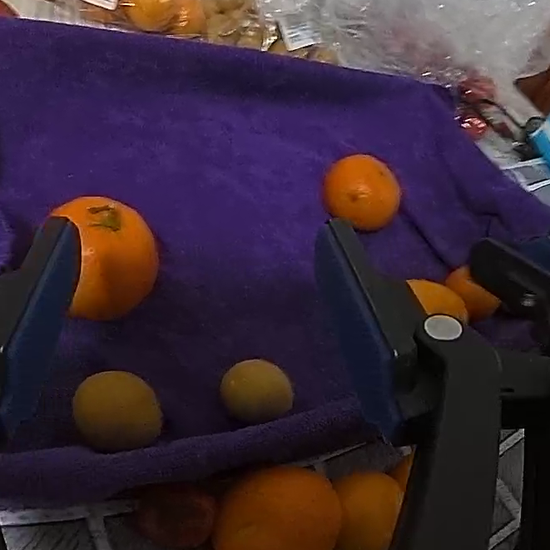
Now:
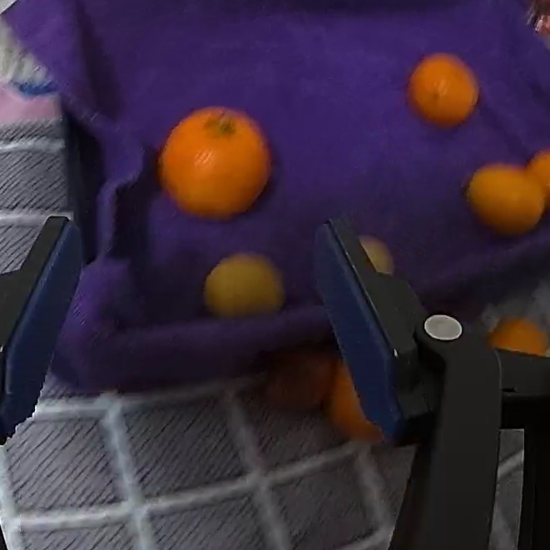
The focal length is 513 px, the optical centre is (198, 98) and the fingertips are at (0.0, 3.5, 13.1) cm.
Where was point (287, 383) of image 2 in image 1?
[162, 519]
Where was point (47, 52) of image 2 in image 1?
out of view
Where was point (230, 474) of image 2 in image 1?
out of view
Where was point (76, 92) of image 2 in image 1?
out of view
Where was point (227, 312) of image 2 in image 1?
[97, 434]
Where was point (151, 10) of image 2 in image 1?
[49, 71]
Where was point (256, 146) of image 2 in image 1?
[144, 242]
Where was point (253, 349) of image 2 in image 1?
[124, 482]
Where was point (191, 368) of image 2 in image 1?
[52, 492]
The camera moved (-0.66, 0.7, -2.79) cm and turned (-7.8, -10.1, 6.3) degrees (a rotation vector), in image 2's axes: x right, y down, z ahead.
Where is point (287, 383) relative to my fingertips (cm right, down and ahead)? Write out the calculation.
Match in image 1: (162, 519)
Lens distortion: too large to triangulate
Estimated depth ≈ 15.1 cm
Right of the camera ≈ 3.0 cm
Down from the camera ≈ 9.5 cm
Offset = (right, down, depth) - fingertips = (3.0, 9.5, 15.1) - (0.0, 3.5, 13.1) = (3.0, 6.0, 2.0) cm
Would closing now pinch that exact spot? no
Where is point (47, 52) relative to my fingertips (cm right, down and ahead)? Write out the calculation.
Match in image 1: out of view, so can't triangulate
Estimated depth ≈ 22.0 cm
Right of the camera ≈ -6.7 cm
Down from the camera ≈ -2.0 cm
Offset = (right, down, depth) - fingertips = (-6.7, -2.0, 22.0) - (0.0, 3.5, 13.1) = (-6.7, -5.5, 8.9) cm
Would closing now pinch that exact spot? no
